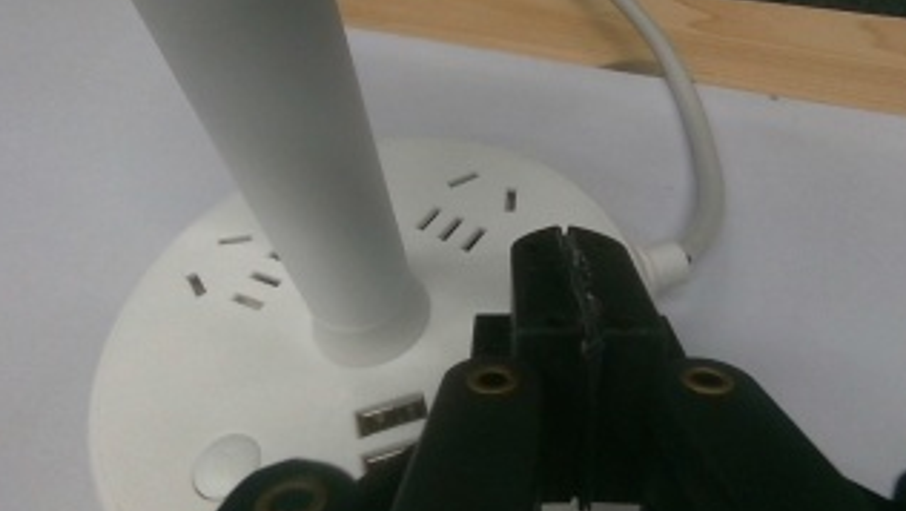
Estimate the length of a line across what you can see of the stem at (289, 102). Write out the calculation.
Physical span: about 2.2 cm
Edges: (212, 145), (353, 67)
Span in pixels = sqrt((353 - 212)^2 + (145 - 67)^2) = 161 px
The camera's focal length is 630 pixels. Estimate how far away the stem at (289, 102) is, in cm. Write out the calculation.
Distance from the camera = focal length * physical span / span in pixels = 630 * 2.2 / 161 = 8.6 cm
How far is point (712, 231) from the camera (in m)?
0.169
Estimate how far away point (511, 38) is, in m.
0.287
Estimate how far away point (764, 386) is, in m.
0.147
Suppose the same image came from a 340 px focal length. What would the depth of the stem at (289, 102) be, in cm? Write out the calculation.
Distance from the camera = focal length * physical span / span in pixels = 340 * 2.2 / 161 = 4.6 cm
